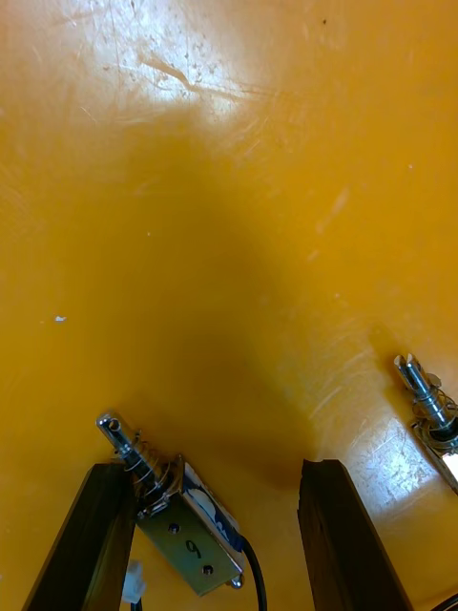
**Question:** Need depth of the spot at (321, 157) from the camera.
[a] 138 mm [b] 83 mm [c] 31 mm [d] 50 mm
**Answer:** b

**Question:** Camera-to-spot at (428, 122) range?
[a] 83 mm [b] 153 mm [c] 45 mm
**Answer:** a

**Question:** What's the distance to the spot at (383, 475) from the camera position?
[a] 110 mm [b] 64 mm [c] 190 mm
**Answer:** a

**Question:** What's the camera's distance to the spot at (407, 430)?
[a] 106 mm [b] 191 mm
**Answer:** a

**Question:** Please tell me the depth of the spot at (50, 473) as seen from the camera.
[a] 201 mm [b] 24 mm [c] 49 mm [d] 99 mm
**Answer:** d

**Question:** From the camera, how far is the spot at (174, 455)?
[a] 50 mm [b] 101 mm
**Answer:** b

**Question:** distance from camera to the spot at (433, 125)?
[a] 126 mm [b] 84 mm
**Answer:** b

**Question:** dist the spot at (428, 122) to the spot at (321, 157)?
[a] 108 mm [b] 13 mm [c] 26 mm [d] 53 mm
**Answer:** c

